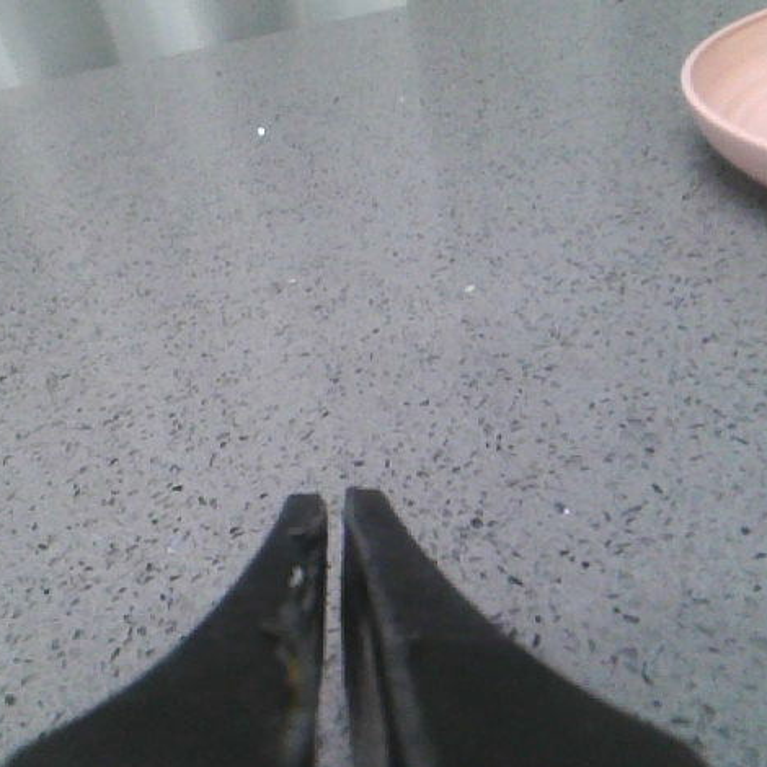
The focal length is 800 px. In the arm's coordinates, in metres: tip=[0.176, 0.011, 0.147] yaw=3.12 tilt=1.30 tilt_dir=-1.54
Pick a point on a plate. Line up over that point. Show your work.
Plate: at (764, 82)
Where the gripper would land: (360, 744)
Gap right in the image ≈ 0.169 m
Gap up in the image ≈ 0.250 m
Image right, in the arm's axes = (cos(yaw), sin(yaw)) = (cos(3.12), sin(3.12)) = (-1.000, 0.022)
Image up, in the arm's axes = (-sin(yaw), cos(yaw)) = (-0.022, -1.000)
Move = gap right × image right + gap up × image up = 0.169 × (-1.000, 0.022) + 0.250 × (-0.022, -1.000) = (-0.175, -0.246) m
New position = tip + move = (0.176, 0.011) + (-0.175, -0.246) = (0.001, -0.235) m
Distance to move = √((-0.175)² + (-0.246)²) = 0.302 m
Lined up already (within 0.02 m)? 0.302 ≥ 0.02, so no
